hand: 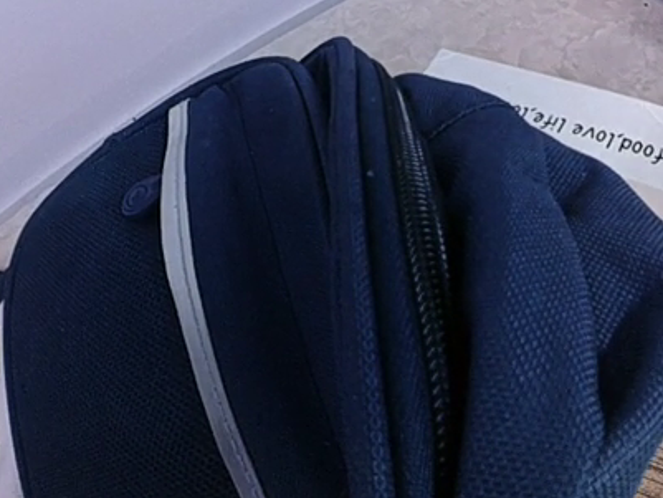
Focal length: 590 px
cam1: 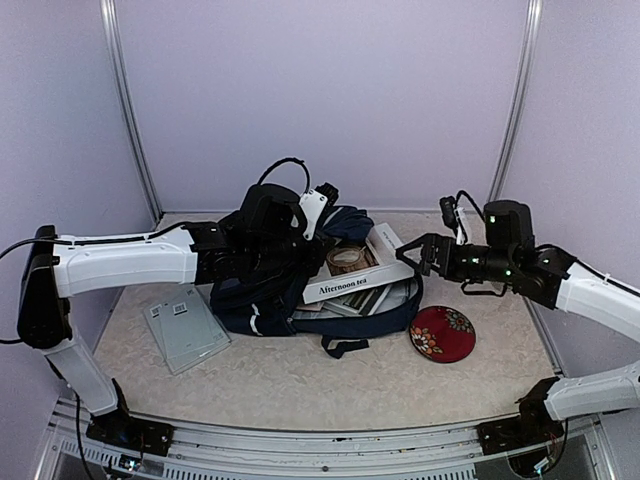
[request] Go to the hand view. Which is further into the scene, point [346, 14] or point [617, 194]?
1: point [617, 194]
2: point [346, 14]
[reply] 2
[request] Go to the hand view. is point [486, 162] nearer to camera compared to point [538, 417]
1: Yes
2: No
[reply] 2
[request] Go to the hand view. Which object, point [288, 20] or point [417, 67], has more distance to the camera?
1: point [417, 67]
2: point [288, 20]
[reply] 2
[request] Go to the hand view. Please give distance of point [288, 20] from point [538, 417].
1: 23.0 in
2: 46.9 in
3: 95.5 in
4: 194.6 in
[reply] 1
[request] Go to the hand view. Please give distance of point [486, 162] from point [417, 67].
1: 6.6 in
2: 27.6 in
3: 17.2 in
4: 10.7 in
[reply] 3
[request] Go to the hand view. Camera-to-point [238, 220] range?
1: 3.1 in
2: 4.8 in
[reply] 2
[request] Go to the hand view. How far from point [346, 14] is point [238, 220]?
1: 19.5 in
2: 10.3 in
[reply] 1
